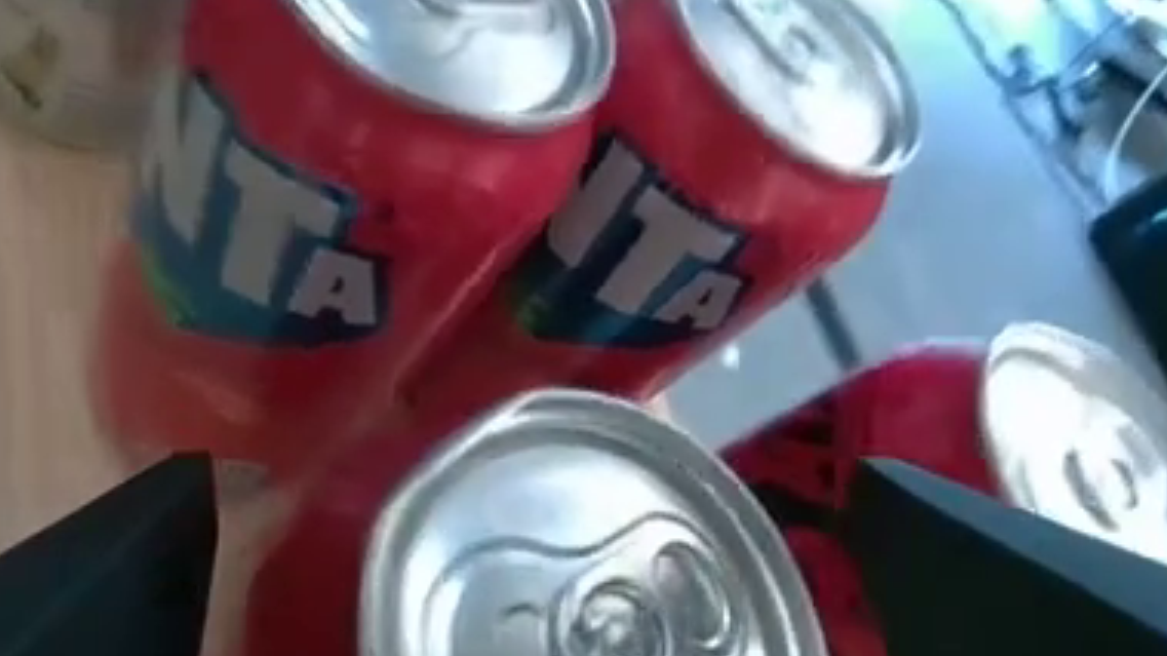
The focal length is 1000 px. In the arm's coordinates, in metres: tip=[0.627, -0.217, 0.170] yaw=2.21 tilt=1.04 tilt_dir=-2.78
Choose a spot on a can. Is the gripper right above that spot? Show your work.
Can: pixel (358, 170)
Spot straight below the gripper: (558, 496)
Gap right in the image ≈ -0.024 m
Gap up in the image ≈ 0.044 m
Image right, in the arm's axes = (cos(yaw), sin(yaw)) = (cos(2.21), sin(2.21)) = (-0.597, 0.803)
Image up, in the arm's axes = (-sin(yaw), cos(yaw)) = (-0.803, -0.597)
Move = gap right × image right + gap up × image up = -0.024 × (-0.597, 0.803) + 0.044 × (-0.803, -0.597) = (-0.021, -0.046) m
New position = tip + move = (0.627, -0.217) + (-0.021, -0.046) = (0.606, -0.263) m
Length of the move = √((-0.021)² + (-0.046)²) = 0.051 m
Lined up (within 0.02 m)? 0.051 ≥ 0.02, so no
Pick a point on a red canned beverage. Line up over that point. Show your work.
Red canned beverage: pixel (1020, 414)
Spot straight below the gripper: (558, 496)
Gap right in the image ≈ 0.075 m
Gap up in the image ≈ 0.025 m
Image right, in the arm's axes = (cos(yaw), sin(yaw)) = (cos(2.21), sin(2.21)) = (-0.597, 0.803)
Image up, in the arm's axes = (-sin(yaw), cos(yaw)) = (-0.803, -0.597)
Move = gap right × image right + gap up × image up = 0.075 × (-0.597, 0.803) + 0.025 × (-0.803, -0.597) = (-0.065, 0.045) m
New position = tip + move = (0.627, -0.217) + (-0.065, 0.045) = (0.562, -0.172) m
Length of the move = √((-0.065)² + 0.045²) = 0.079 m
Lined up before the move (within 0.02 m)? 0.079 ≥ 0.02, so no
